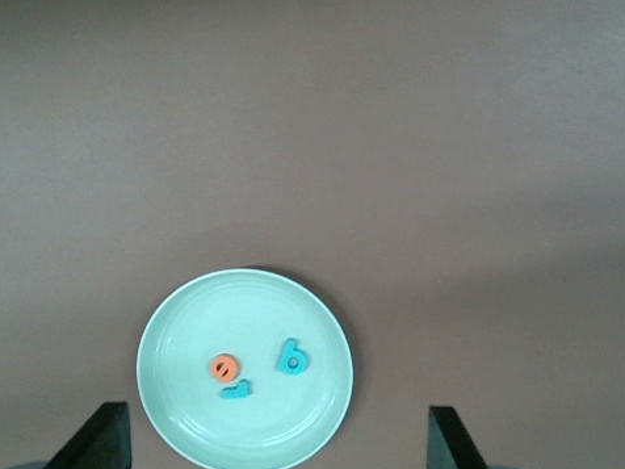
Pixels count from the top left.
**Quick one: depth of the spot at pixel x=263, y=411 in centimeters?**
About 49.3 centimetres.

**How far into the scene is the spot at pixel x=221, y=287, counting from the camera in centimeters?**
47.5 centimetres from the camera.

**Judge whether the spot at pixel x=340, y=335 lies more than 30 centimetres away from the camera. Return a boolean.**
True

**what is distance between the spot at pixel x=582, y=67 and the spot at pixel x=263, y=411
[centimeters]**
roughly 43.2 centimetres

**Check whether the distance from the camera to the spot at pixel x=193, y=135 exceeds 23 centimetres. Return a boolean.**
True

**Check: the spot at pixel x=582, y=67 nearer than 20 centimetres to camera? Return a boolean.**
False

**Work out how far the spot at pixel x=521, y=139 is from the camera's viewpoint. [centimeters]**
Looks like 45.4 centimetres.

